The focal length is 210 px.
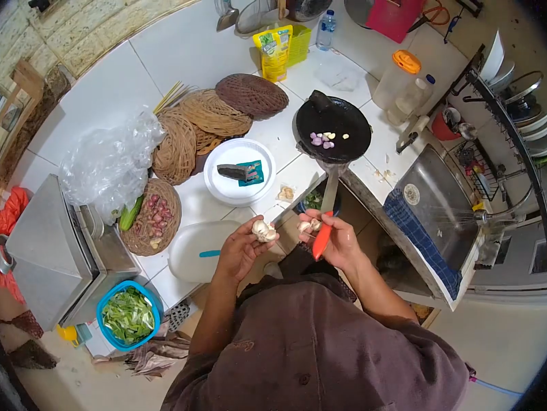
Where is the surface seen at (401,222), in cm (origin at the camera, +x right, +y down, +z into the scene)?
(42.2, 5.7, 60.0)

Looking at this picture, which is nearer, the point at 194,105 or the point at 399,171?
the point at 194,105

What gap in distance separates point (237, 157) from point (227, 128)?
96 millimetres

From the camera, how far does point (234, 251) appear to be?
0.388m

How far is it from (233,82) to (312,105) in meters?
0.263

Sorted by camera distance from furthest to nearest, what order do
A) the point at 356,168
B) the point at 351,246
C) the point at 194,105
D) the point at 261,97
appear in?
the point at 356,168 > the point at 261,97 > the point at 194,105 > the point at 351,246

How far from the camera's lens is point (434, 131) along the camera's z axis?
1.977ft

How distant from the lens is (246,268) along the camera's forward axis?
0.422 meters

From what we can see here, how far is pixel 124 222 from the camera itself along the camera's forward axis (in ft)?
1.727

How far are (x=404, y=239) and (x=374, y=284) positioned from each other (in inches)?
14.14

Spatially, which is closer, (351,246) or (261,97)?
(351,246)

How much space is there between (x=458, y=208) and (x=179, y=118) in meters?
1.180

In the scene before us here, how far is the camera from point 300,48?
649mm

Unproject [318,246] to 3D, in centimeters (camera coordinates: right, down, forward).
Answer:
(9.1, 8.3, 40.9)

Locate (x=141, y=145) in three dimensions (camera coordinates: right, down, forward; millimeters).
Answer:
(-343, -157, 456)

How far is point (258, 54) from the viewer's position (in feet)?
2.054

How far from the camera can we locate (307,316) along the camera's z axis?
286 mm

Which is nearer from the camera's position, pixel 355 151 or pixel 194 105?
pixel 194 105

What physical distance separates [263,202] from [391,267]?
37.22 inches

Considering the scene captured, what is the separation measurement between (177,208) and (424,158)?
0.984 metres

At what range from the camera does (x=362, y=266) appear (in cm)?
38.1

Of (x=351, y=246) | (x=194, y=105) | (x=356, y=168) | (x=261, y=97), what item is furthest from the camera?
(x=356, y=168)

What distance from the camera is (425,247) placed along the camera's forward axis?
1.896ft
